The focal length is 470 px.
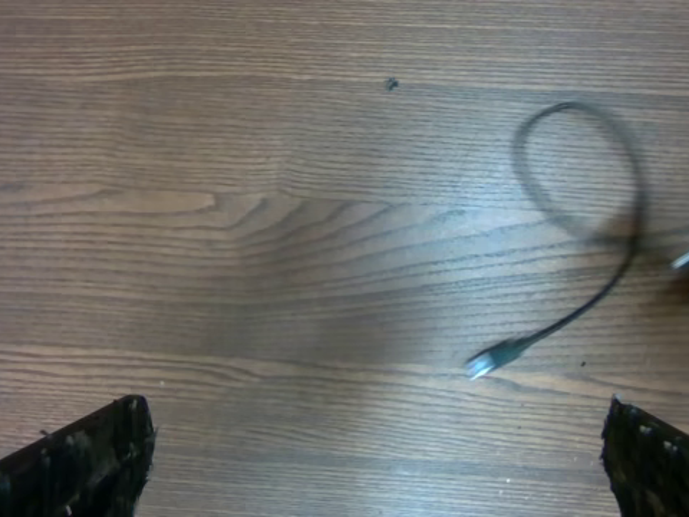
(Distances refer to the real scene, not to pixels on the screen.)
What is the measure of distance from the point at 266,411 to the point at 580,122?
1.055ft

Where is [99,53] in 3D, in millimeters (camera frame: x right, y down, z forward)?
(-185, -155, 368)

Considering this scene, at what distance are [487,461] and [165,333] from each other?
0.264 meters

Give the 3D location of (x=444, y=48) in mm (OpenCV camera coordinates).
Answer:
(75, -157, 342)

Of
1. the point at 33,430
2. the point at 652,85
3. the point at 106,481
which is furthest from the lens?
the point at 33,430

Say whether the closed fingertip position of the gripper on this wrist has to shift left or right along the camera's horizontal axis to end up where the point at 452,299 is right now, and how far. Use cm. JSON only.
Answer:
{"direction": "right", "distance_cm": 7.4}

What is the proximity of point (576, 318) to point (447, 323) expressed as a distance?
9.7 centimetres

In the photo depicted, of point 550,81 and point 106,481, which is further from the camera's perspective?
point 550,81

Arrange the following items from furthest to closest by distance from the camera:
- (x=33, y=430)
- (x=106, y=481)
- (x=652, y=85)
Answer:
(x=33, y=430)
(x=652, y=85)
(x=106, y=481)

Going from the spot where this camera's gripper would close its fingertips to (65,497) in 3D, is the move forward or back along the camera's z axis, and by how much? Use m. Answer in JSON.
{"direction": "back", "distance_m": 0.021}

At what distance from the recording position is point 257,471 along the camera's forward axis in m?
0.363

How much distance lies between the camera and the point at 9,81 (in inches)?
14.77

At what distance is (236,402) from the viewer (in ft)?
1.191

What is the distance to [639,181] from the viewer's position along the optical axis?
32.9 cm

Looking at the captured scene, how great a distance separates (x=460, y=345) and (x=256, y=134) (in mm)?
221

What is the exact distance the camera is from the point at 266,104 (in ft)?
1.168

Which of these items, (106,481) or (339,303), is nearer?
(106,481)

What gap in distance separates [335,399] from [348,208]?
145 mm

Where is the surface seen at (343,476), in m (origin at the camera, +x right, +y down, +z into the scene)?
(0.000, 0.166, 0.357)

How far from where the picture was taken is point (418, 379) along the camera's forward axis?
349mm

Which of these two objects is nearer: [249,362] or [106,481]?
[106,481]

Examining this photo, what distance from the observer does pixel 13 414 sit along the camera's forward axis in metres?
0.381

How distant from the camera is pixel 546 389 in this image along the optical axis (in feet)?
1.114

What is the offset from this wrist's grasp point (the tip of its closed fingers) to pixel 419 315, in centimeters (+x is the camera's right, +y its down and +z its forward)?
(5.0, 0.9, 25.3)

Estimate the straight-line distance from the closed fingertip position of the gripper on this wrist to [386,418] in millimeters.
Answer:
273

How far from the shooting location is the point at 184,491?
36.9 centimetres

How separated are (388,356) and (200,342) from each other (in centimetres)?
14.3
